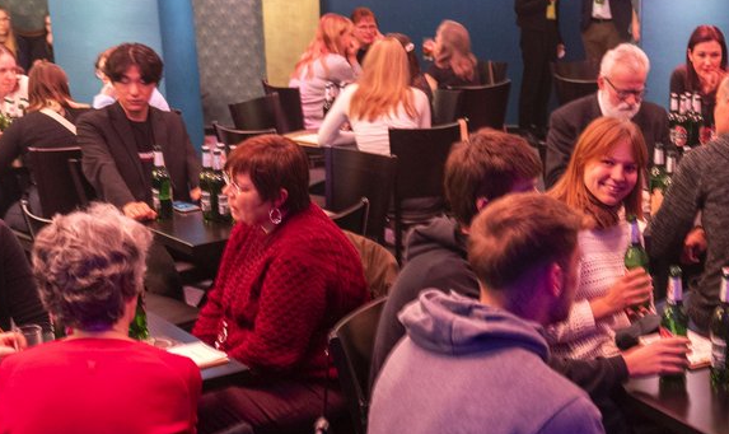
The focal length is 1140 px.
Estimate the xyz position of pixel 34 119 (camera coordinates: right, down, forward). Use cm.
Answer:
(-148, -44, 539)

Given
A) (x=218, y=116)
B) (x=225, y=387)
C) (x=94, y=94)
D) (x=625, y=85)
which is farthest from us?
(x=218, y=116)

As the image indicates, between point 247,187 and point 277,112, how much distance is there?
3831 mm

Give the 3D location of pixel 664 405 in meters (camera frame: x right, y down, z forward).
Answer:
(0.68, 0.42, 2.49)

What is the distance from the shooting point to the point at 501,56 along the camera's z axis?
11.0 meters

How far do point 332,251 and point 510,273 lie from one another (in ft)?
3.78

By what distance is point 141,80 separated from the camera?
4.96m

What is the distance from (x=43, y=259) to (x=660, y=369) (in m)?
1.38

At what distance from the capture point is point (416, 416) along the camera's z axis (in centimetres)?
192

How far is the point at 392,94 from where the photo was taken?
5844mm

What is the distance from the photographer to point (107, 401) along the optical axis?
220 cm

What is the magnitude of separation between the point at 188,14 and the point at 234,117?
7.14 feet

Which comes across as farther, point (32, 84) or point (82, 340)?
point (32, 84)

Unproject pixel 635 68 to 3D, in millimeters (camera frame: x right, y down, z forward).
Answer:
(1147, -632, 4737)

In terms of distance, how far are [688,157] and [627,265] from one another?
50cm

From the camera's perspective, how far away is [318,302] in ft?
10.3

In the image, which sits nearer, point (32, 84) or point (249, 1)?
point (32, 84)

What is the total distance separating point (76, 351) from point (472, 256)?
779 millimetres

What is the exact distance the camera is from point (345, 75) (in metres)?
7.50

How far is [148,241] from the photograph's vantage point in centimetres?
263

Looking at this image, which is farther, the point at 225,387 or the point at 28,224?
the point at 28,224

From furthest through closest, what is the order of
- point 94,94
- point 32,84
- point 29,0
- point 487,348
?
point 29,0 → point 94,94 → point 32,84 → point 487,348

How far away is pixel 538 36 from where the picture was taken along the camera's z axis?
10.1 meters
